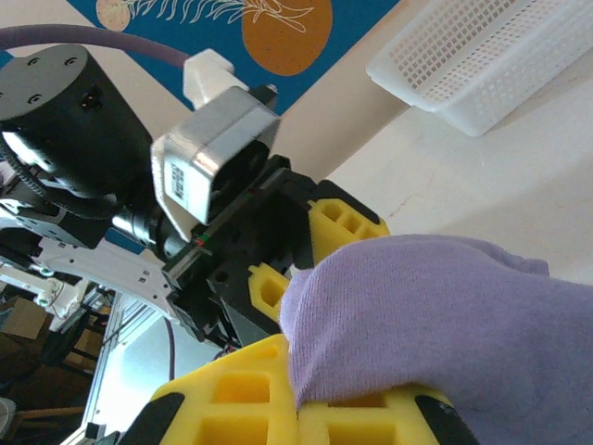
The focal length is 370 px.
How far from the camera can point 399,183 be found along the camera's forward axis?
1.843ft

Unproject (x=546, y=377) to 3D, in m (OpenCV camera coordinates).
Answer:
(0.052, 0.032, 0.074)

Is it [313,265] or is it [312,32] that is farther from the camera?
[312,32]

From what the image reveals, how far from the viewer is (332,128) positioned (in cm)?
72.9

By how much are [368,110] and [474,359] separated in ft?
2.336

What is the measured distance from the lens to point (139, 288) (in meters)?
0.456

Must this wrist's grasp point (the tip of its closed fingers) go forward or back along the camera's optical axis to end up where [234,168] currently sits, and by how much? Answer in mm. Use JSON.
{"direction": "forward", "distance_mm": 59}

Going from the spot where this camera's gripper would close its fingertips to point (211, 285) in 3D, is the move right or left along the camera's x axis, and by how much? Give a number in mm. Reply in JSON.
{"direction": "left", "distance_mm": 38}

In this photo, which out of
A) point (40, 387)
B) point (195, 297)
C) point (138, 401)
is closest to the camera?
point (195, 297)

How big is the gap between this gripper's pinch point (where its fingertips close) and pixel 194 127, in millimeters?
87

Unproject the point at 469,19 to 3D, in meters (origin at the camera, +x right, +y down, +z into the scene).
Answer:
(0.291, -0.339, 0.601)

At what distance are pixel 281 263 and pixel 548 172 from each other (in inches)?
14.13

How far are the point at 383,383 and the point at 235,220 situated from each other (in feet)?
0.421

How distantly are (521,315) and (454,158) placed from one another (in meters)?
0.490

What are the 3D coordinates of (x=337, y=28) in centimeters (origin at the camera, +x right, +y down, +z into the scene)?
(7.5, -33.8, 63.0)

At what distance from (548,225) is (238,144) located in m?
0.375

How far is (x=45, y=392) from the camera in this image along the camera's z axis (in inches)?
105.67

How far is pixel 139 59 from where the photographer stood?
595 mm

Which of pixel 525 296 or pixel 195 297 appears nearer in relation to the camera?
pixel 525 296

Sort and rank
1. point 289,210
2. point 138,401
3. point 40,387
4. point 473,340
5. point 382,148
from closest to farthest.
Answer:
point 473,340, point 289,210, point 382,148, point 138,401, point 40,387

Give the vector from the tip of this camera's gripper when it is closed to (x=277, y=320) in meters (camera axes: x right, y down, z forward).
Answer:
(-0.008, 0.006, 0.056)

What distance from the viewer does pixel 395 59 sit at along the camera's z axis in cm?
61.9

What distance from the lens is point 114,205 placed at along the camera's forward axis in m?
0.218

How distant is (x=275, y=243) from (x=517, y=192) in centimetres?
34.6

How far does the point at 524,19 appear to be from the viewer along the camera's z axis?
568 mm

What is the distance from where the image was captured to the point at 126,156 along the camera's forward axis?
0.193 meters

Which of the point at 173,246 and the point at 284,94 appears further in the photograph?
the point at 284,94
